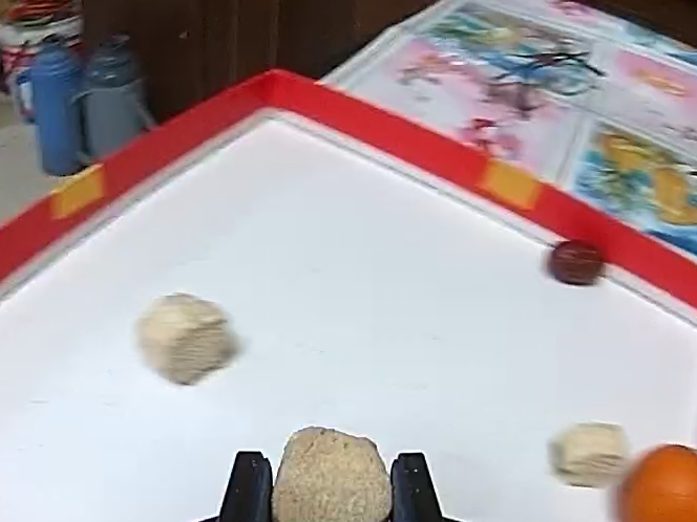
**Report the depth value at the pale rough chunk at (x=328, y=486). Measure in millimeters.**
That's 110mm.

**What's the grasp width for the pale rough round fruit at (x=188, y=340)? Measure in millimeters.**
The pale rough round fruit at (x=188, y=340): about 29mm.

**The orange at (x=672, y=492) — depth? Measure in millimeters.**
It's about 171mm away.

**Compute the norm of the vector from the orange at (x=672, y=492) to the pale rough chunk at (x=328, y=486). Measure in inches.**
Approximately 4.9in.

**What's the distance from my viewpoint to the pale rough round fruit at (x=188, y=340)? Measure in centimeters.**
Its depth is about 19.6cm.

